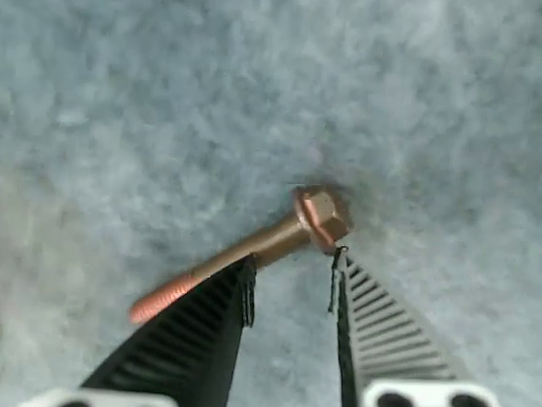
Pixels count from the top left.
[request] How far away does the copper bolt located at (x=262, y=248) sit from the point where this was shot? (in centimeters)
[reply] Approximately 13.3 cm.
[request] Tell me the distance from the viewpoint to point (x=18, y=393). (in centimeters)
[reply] Approximately 16.9 cm.
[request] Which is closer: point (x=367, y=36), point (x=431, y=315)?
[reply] Point (x=367, y=36).
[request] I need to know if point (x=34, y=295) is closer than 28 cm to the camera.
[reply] Yes.
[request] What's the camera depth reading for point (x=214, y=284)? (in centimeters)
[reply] Approximately 11.6 cm.
